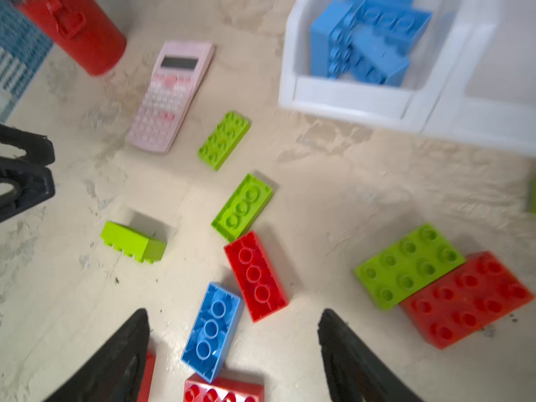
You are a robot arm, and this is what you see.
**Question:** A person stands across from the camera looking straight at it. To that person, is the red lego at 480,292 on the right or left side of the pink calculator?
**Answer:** left

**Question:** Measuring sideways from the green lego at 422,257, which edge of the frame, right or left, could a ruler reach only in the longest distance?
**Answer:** left

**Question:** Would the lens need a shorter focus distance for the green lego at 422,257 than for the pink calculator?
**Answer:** yes

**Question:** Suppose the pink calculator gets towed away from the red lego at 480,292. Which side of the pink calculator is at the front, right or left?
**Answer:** left

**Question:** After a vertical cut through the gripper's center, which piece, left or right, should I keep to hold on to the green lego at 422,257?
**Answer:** right

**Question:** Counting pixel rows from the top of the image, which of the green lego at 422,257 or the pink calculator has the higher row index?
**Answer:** the green lego

